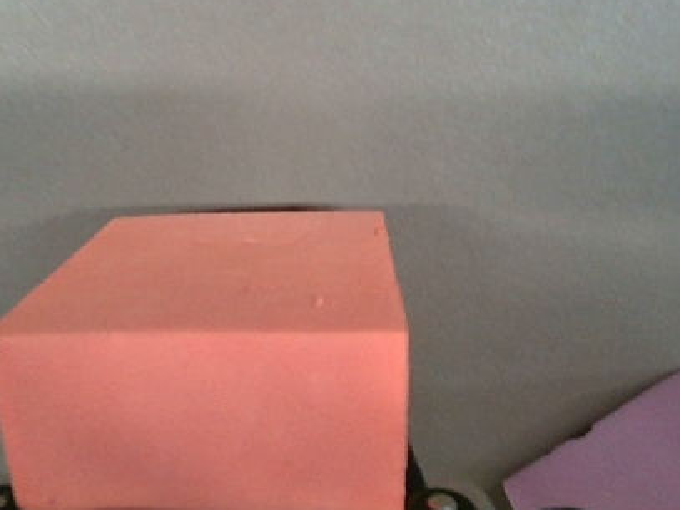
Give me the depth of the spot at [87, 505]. That's 10.4 centimeters.
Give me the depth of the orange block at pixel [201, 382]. That's 9.4 centimeters.
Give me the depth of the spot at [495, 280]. That's 17.8 centimeters.
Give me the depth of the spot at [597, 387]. That's 19.0 centimeters.
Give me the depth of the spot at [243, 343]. That's 9.2 centimeters.
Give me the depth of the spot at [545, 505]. That's 18.2 centimeters.
